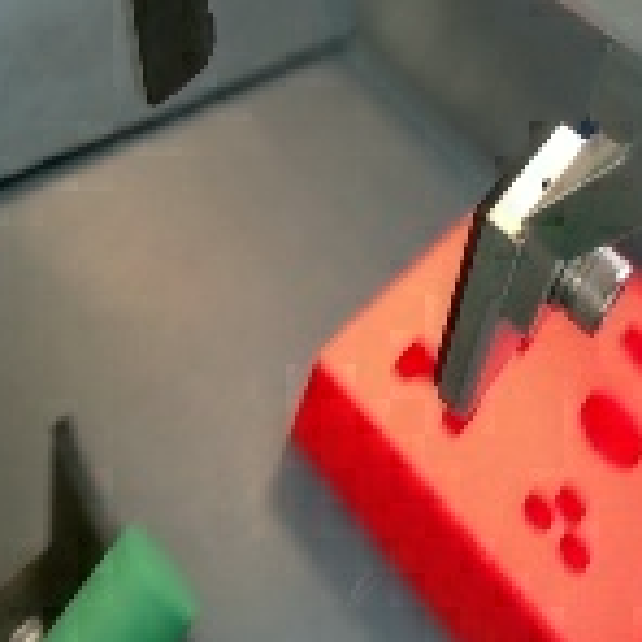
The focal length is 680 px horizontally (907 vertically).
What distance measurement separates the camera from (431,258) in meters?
0.399

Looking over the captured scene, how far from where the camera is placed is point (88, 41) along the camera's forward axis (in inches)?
16.72

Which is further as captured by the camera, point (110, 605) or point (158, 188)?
point (158, 188)

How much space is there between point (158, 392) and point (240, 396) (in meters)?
0.045

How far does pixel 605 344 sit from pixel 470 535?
15.8 cm

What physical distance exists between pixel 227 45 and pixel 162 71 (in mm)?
367

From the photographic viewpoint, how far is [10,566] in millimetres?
279

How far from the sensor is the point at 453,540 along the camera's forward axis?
31.0 cm

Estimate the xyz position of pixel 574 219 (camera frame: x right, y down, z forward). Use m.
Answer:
(0.036, -0.011, 0.100)

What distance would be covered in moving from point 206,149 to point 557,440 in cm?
26.7

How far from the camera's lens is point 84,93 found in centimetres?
42.1

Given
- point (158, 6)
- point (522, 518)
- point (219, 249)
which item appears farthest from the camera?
point (219, 249)

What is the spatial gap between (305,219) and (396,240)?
2.64 inches

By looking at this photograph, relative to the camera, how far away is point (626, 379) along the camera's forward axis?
39.9cm

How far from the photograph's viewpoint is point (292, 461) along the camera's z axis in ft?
1.167

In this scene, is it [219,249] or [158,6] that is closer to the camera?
[158,6]

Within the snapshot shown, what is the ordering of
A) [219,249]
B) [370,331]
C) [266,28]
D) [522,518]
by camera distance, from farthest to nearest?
[266,28]
[219,249]
[370,331]
[522,518]

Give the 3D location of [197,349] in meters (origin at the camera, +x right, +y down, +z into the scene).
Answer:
(-0.069, 0.012, 0.373)

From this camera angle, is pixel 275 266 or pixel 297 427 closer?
pixel 297 427

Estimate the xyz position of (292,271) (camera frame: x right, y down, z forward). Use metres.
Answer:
(-0.018, -0.024, 0.432)

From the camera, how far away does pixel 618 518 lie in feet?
1.108

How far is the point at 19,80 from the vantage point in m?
0.391

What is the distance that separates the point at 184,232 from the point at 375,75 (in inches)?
9.78
